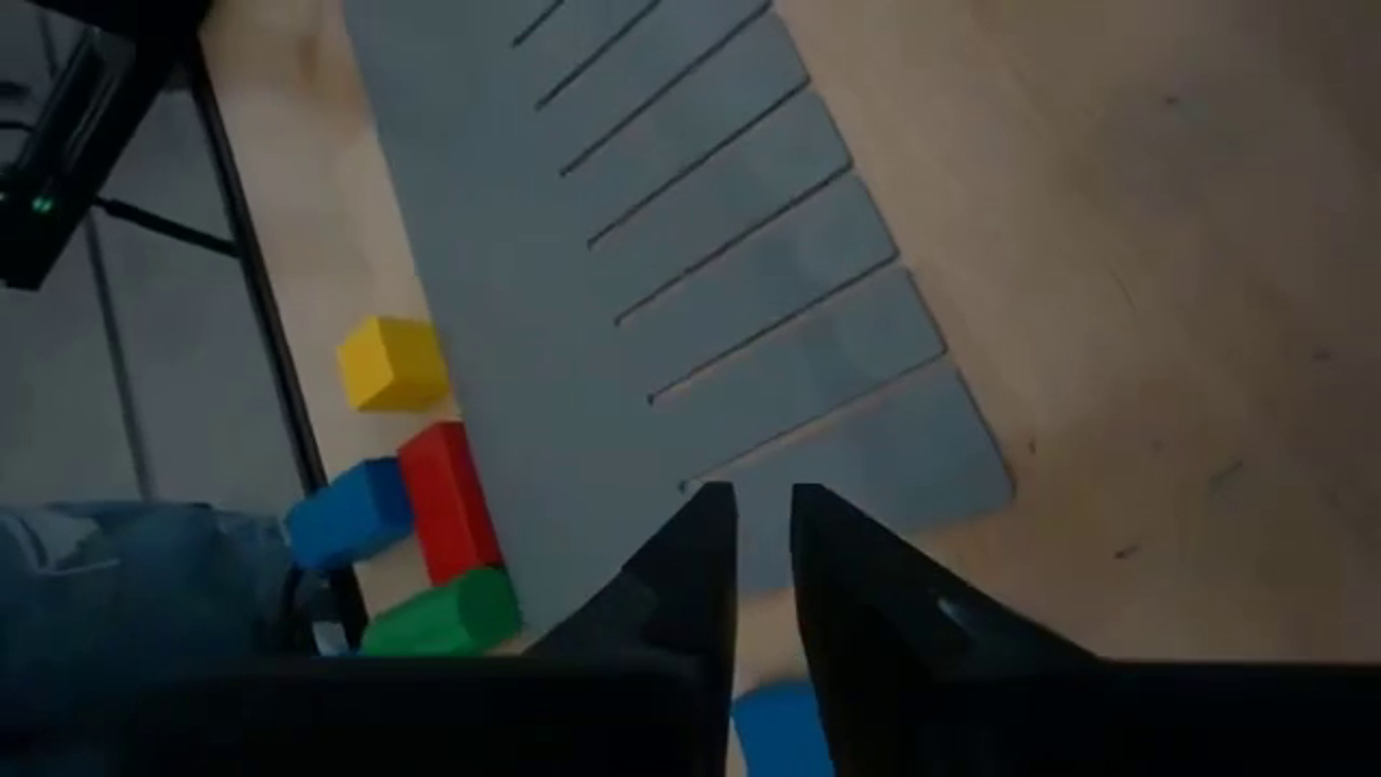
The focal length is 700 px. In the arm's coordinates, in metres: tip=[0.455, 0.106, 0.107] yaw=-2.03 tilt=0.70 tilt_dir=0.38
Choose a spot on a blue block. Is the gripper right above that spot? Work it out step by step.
Blue block: at (780, 730)
Where the gripper would land: (925, 484)
Offset right in the picture ~ -0.044 m
Offset up in the picture ~ -0.074 m
Picture right, in the arm's axes = (cos(yaw), sin(yaw)) = (cos(-2.03), sin(-2.03)) = (-0.443, -0.896)
Picture up, in the arm's axes = (-sin(yaw), cos(yaw)) = (0.896, -0.443)
Move = offset right * picture right + offset up * picture up = -0.044 * (-0.443, -0.896) + (-0.074) * (0.896, -0.443) = (-0.047, 0.072) m
Goal = tip + move = (0.455, 0.106) + (-0.047, 0.072) = (0.408, 0.178) m
Distance to move = sqrt((-0.047)**2 + 0.072**2) = 0.086 m
Lined up (within 0.02 m)? 0.086 >= 0.02, so no
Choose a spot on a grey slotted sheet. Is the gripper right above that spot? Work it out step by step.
Grey slotted sheet: at (713, 281)
Where the gripper would land: (925, 484)
Offset right in the picture ~ -0.065 m
Offset up in the picture ~ 0.065 m
Picture right, in the arm's axes = (cos(yaw), sin(yaw)) = (cos(-2.03), sin(-2.03)) = (-0.443, -0.896)
Picture up, in the arm's axes = (-sin(yaw), cos(yaw)) = (0.896, -0.443)
Move = offset right * picture right + offset up * picture up = -0.065 * (-0.443, -0.896) + 0.065 * (0.896, -0.443) = (0.087, 0.029) m
Goal = tip + move = (0.455, 0.106) + (0.087, 0.029) = (0.542, 0.135) m
Distance to move = sqrt(0.087**2 + 0.029**2) = 0.092 m
Lined up (within 0.02 m)? 0.092 >= 0.02, so no
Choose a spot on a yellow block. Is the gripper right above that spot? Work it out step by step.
Yellow block: at (393, 361)
Where the gripper would land: (925, 484)
Offset right in the picture ~ -0.196 m
Offset up in the picture ~ 0.044 m
Picture right, in the arm's axes = (cos(yaw), sin(yaw)) = (cos(-2.03), sin(-2.03)) = (-0.443, -0.896)
Picture up, in the arm's axes = (-sin(yaw), cos(yaw)) = (0.896, -0.443)
Move = offset right * picture right + offset up * picture up = -0.196 * (-0.443, -0.896) + 0.044 * (0.896, -0.443) = (0.126, 0.156) m
Goal = tip + move = (0.455, 0.106) + (0.126, 0.156) = (0.581, 0.262) m
Distance to move = sqrt(0.126**2 + 0.156**2) = 0.201 m
Lined up (within 0.02 m)? 0.201 >= 0.02, so no
